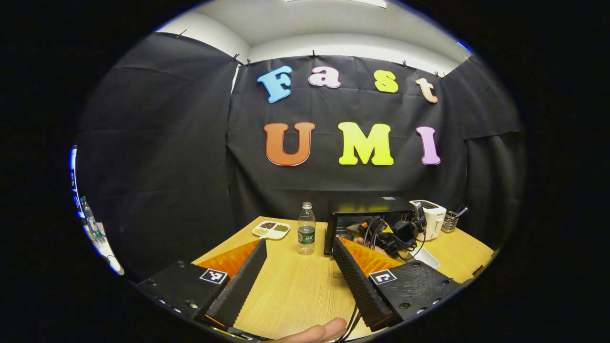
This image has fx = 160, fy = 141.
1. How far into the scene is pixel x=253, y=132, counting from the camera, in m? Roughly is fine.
0.88
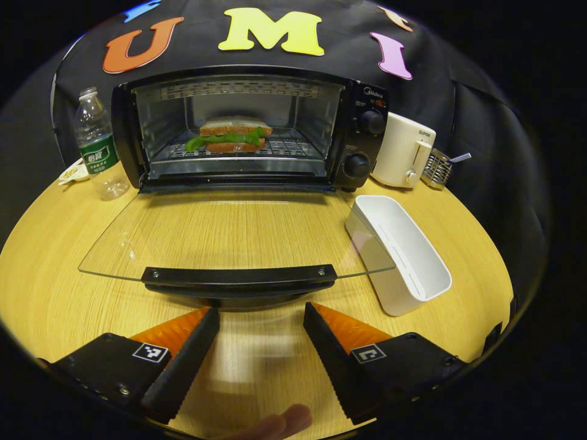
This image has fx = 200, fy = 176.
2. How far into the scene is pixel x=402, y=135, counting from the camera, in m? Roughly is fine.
0.26
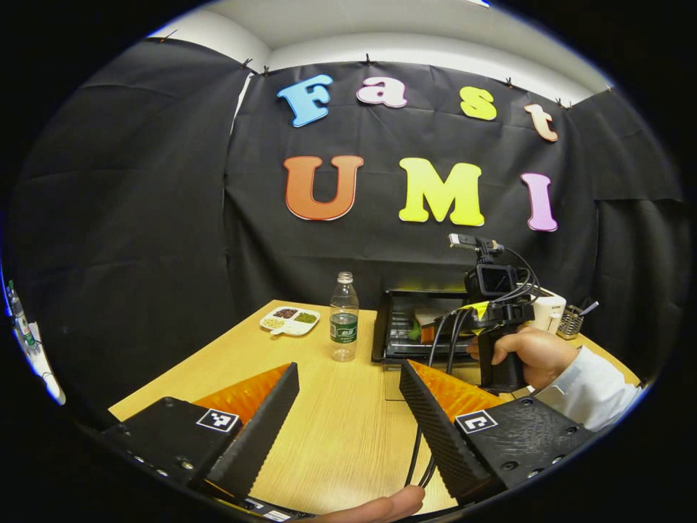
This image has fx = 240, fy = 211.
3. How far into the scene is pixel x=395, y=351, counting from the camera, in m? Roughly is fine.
0.45
